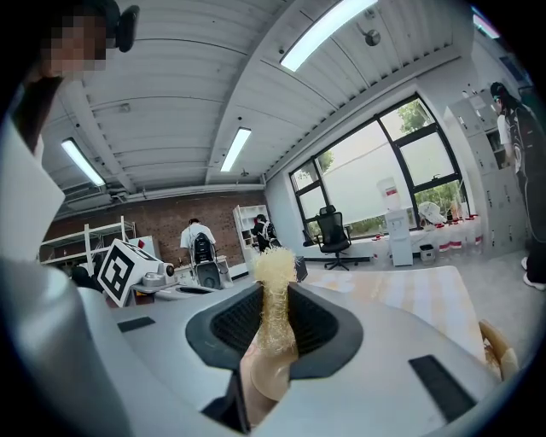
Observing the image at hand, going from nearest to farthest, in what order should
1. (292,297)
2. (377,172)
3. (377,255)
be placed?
(292,297), (377,255), (377,172)

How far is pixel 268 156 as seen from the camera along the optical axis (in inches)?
128.05

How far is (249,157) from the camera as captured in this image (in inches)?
119.49

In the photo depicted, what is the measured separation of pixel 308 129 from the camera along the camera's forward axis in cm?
247.3

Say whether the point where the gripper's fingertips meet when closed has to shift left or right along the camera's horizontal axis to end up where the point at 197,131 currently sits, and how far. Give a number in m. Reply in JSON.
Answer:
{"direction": "left", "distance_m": 1.333}

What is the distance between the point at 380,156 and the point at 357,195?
3.004 feet

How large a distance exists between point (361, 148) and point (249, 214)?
10.838 ft

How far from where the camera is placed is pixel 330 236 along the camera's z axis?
250.1 centimetres

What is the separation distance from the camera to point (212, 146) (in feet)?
6.842

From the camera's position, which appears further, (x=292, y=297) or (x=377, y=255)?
(x=377, y=255)

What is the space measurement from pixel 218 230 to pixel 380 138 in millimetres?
4358

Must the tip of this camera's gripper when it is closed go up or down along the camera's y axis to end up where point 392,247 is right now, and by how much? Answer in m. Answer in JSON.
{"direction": "down", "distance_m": 0.358}

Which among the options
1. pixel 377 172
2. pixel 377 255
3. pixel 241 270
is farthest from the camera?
pixel 241 270

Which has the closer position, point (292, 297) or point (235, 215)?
point (292, 297)

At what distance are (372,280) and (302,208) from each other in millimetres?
3448

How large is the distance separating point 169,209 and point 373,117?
511.5 cm

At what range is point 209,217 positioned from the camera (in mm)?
3367

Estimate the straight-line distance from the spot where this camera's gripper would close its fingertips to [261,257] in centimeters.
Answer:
2.1

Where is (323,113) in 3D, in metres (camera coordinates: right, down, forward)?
(0.964, -2.117, 2.044)

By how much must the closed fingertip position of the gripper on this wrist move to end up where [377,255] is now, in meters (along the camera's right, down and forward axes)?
(1.675, 0.525, 1.634)

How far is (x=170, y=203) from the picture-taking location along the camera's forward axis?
284.4 centimetres

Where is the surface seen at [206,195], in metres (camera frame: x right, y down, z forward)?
(-2.002, -0.704, 3.424)

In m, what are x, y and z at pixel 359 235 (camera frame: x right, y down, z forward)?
(1.835, 0.325, 2.505)

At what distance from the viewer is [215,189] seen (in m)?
3.372

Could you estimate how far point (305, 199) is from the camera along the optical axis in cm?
360.0

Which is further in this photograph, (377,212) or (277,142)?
(277,142)

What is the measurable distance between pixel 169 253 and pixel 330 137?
466.1cm
